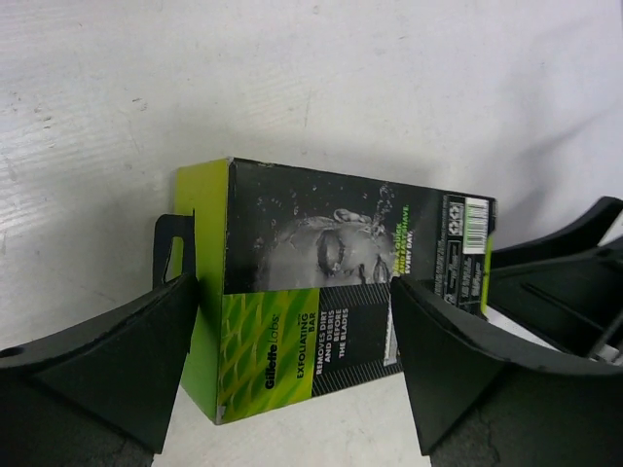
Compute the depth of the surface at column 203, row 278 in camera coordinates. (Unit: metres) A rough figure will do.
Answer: approximately 0.15 m
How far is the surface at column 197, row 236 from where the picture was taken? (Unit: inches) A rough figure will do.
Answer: approximately 6 in
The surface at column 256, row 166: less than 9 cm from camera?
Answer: no
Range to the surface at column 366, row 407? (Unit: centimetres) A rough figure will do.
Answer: approximately 27 cm
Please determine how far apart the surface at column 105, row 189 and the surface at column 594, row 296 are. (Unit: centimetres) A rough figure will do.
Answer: approximately 27 cm
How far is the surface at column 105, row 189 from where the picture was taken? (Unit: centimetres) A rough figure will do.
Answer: approximately 17 cm
